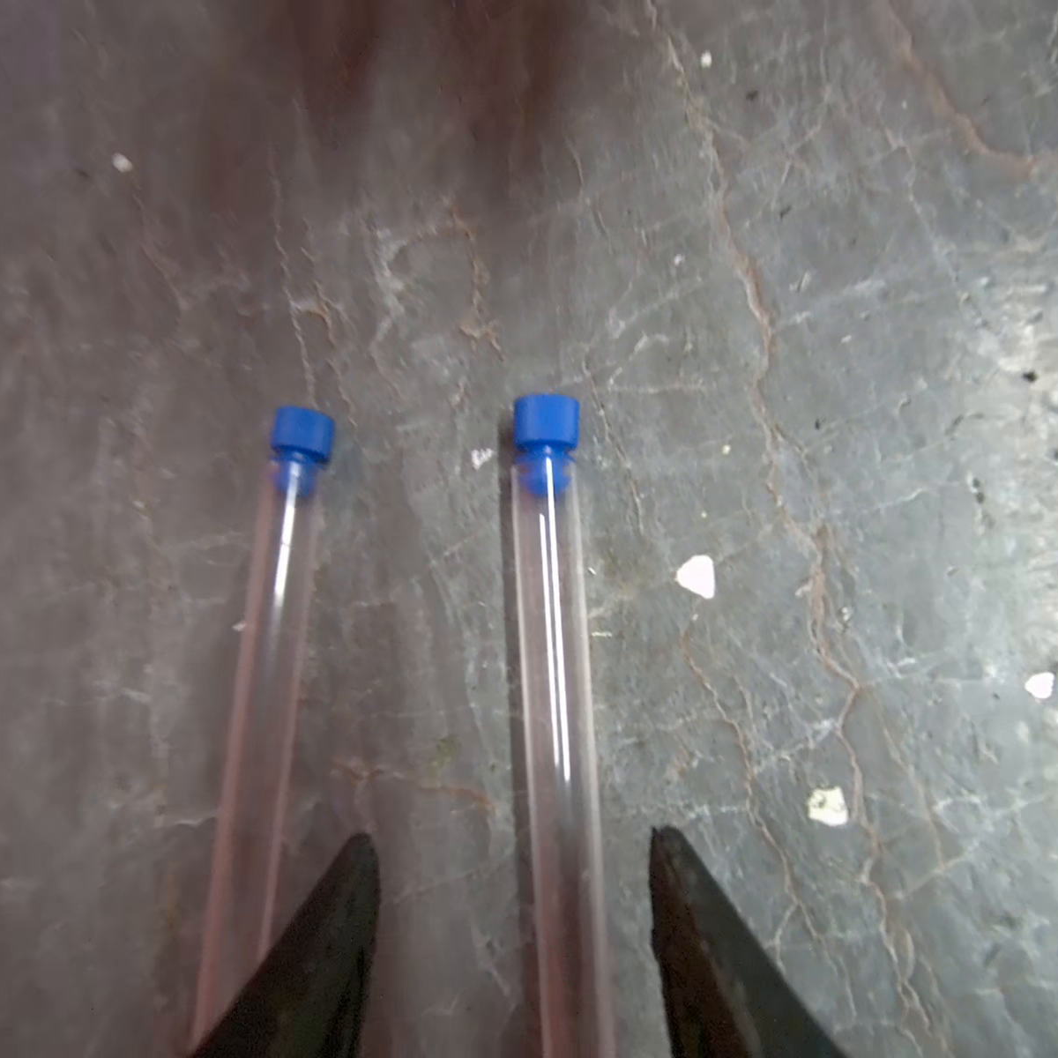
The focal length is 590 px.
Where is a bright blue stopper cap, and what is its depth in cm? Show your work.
Position in the image: (547, 413)
Opposite edges: (514, 422), (578, 422)
Size in the image = 578 - 514 = 64 px
Actual size: about 1.5 cm
Distance = focal length * actual size / size in the image = 590 * 1.5 / 64 = 13.8 cm
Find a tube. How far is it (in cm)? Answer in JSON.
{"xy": [569, 916], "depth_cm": 12.6}
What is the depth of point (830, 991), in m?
0.111
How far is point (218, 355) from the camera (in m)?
0.185
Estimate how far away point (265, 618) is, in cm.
16.2
